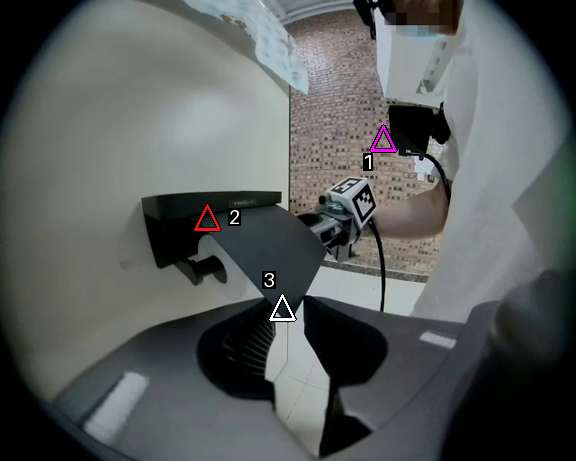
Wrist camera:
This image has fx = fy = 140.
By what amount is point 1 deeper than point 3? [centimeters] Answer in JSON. {"result_cm": 114.3}
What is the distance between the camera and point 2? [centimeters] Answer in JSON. {"result_cm": 10.8}
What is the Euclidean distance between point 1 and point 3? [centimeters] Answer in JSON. {"result_cm": 202.6}
